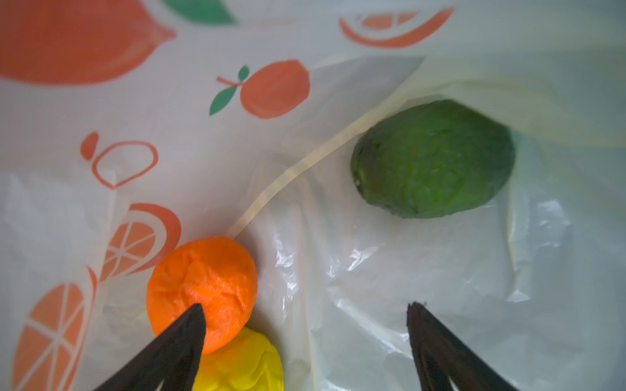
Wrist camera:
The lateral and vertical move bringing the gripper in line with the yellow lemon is 4 cm to the left and 8 cm down.
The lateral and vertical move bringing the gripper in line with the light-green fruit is 6 cm to the right and 5 cm up.
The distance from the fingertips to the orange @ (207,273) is 7 cm.
